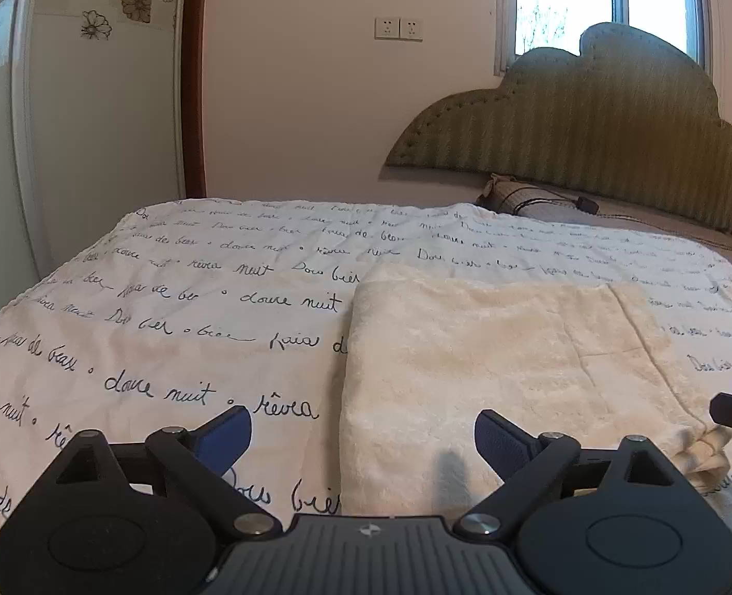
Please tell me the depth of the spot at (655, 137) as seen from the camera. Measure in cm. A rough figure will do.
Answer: Approximately 114 centimeters.
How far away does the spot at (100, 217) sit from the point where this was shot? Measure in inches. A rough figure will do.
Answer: Approximately 35 inches.
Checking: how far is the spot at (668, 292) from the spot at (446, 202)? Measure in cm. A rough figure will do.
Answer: Approximately 106 centimeters.
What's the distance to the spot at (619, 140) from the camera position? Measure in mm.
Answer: Approximately 1189 millimeters.
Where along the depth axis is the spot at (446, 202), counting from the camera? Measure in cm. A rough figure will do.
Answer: Approximately 144 centimeters.
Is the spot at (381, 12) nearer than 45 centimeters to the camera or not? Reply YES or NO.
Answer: NO.
